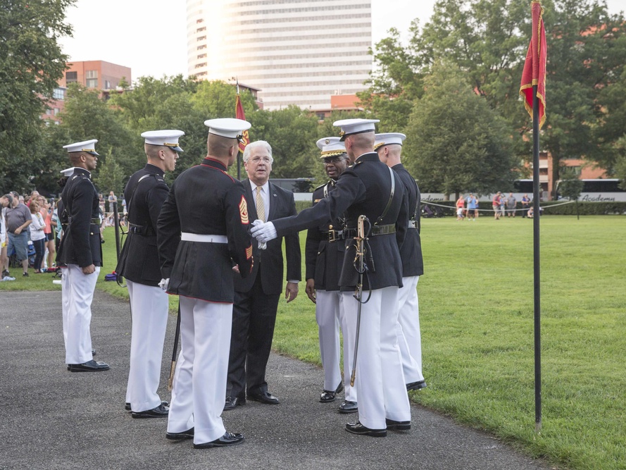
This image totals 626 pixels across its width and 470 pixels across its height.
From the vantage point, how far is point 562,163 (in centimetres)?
7160

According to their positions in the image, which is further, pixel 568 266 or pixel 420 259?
pixel 568 266

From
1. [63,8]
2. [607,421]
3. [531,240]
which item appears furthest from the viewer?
[63,8]

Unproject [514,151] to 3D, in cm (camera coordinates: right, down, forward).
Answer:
(1736, -716, 6727)

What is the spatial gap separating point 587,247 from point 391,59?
48.8 metres

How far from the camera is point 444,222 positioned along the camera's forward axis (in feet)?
156

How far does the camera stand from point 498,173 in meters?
63.2

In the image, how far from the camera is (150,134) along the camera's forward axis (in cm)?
641

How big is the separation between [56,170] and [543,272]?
137ft

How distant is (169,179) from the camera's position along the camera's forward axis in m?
69.6

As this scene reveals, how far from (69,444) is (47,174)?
49.5m

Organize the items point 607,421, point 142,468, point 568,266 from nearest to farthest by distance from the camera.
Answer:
point 142,468 → point 607,421 → point 568,266

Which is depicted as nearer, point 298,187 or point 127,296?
point 127,296

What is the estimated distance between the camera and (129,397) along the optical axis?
614 centimetres

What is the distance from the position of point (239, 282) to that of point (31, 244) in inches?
650

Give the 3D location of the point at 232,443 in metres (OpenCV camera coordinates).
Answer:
(-0.55, 1.41, 5.26)

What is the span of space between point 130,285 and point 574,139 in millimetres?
66111

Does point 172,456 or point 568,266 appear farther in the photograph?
point 568,266

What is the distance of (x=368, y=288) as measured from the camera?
555cm

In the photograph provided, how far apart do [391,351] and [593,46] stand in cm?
7021

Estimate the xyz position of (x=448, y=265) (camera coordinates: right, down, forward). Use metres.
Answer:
(3.40, 0.76, 19.63)

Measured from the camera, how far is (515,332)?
32.0ft

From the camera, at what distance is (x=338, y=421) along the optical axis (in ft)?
19.3
